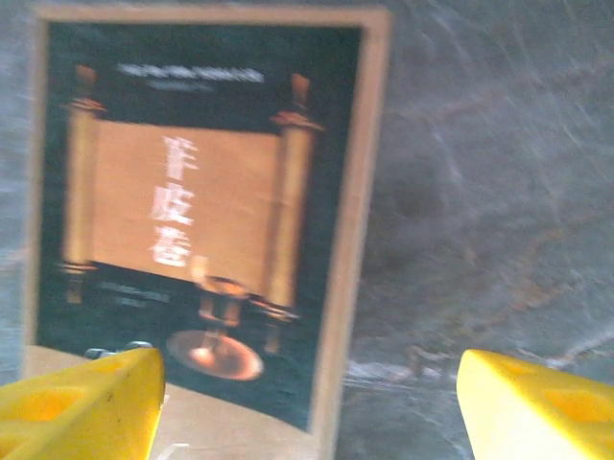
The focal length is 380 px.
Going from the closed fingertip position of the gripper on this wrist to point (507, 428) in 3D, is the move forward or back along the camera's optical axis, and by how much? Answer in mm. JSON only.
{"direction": "back", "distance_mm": 21}

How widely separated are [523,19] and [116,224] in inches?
6.63

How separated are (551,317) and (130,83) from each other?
18.3cm

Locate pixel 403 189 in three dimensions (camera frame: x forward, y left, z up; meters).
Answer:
(0.140, -0.034, 0.014)

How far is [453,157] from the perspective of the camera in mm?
135

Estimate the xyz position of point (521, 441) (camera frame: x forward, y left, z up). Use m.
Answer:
(0.067, -0.038, -0.039)

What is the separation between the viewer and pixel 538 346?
0.134 meters

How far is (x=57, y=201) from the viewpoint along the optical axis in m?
0.163

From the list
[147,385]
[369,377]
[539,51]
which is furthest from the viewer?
[369,377]

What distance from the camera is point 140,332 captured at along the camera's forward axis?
0.502 ft

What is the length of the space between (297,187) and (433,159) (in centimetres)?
5.0

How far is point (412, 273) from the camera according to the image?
0.464ft

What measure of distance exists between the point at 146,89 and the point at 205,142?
3.5cm

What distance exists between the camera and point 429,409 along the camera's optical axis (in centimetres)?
14.4

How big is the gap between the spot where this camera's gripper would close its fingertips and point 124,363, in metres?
0.043

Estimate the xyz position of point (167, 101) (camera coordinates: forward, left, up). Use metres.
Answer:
(0.146, 0.056, 0.049)

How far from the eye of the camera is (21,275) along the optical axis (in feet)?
0.603

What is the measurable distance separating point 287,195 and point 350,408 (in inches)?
3.53

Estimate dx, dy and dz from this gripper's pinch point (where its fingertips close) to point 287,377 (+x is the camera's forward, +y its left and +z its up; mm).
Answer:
(50, 9, -22)

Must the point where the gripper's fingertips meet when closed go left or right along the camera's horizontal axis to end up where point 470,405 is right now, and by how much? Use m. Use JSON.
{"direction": "right", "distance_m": 0.037}

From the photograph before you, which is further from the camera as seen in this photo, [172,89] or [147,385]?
[172,89]

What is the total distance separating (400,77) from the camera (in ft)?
0.449

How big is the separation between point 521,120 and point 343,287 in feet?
0.279

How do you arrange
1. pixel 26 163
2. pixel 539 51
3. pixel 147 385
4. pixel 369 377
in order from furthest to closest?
1. pixel 26 163
2. pixel 369 377
3. pixel 539 51
4. pixel 147 385

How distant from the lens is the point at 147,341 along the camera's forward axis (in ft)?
0.500

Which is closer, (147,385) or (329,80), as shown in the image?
(147,385)
